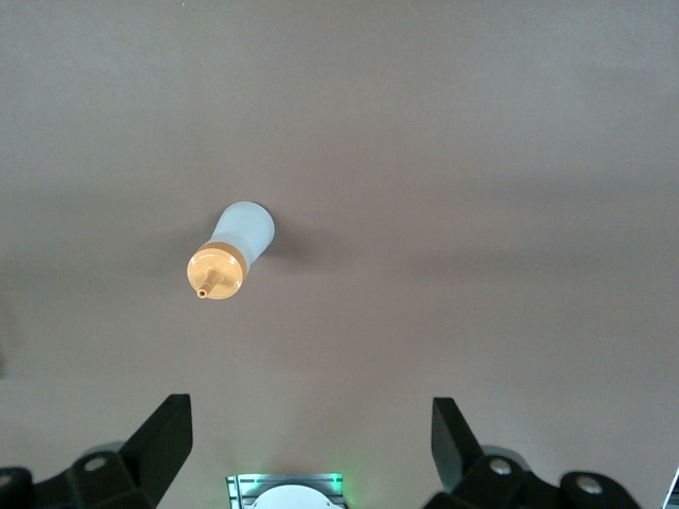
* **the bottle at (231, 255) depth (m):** 0.39
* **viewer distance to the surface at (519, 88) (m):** 0.48
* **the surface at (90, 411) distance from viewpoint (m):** 0.64
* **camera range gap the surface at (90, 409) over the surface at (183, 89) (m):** 0.16
